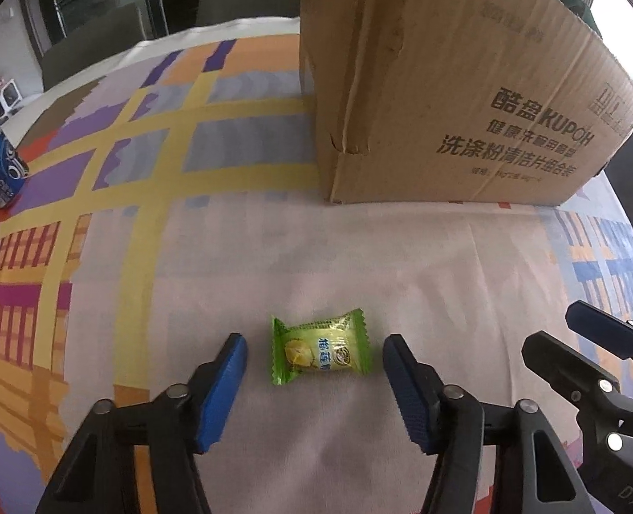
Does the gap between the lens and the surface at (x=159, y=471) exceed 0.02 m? yes
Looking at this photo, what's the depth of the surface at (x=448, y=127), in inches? approx. 4.1 in
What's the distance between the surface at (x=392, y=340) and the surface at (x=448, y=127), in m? approx. 0.097 m
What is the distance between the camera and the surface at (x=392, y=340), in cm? approx. 10.5 cm
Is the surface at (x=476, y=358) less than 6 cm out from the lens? no
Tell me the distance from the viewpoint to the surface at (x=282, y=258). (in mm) approx. 140 mm
